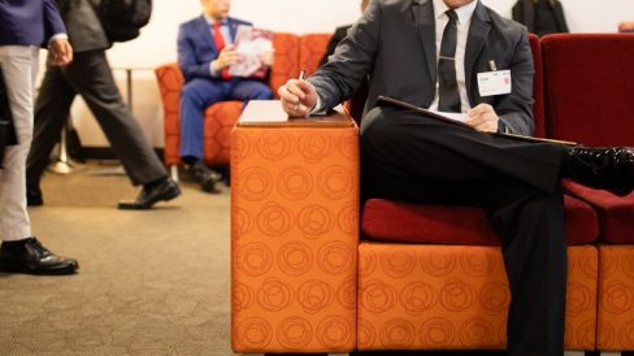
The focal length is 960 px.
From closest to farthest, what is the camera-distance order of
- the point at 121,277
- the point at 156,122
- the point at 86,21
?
1. the point at 121,277
2. the point at 86,21
3. the point at 156,122

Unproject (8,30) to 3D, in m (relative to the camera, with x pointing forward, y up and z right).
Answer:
(2.97, 0.46, -0.97)

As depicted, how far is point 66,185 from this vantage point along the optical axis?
539cm

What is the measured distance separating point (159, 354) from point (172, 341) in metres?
0.11

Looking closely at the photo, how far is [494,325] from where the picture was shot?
7.24 ft

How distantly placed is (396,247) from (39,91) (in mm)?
2895

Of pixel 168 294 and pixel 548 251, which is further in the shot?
pixel 168 294

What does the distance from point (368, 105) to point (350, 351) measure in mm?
641

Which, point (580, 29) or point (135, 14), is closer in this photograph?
point (135, 14)

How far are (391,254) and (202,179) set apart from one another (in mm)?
3196

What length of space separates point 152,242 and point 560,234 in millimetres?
2122

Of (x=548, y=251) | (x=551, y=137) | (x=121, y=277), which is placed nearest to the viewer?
(x=548, y=251)

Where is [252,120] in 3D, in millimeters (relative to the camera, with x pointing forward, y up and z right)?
(2188, 132, -147)

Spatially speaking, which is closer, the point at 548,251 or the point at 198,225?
the point at 548,251

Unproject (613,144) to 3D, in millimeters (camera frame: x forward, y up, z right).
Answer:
(2646, 90, 809)

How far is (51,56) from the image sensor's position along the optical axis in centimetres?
353

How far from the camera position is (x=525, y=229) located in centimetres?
204

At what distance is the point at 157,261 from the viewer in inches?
136

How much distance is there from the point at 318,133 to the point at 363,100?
1.79 feet

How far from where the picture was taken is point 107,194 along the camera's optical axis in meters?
5.08

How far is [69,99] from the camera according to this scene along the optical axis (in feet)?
15.1

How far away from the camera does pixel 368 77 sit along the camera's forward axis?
102 inches

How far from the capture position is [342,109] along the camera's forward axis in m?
2.51
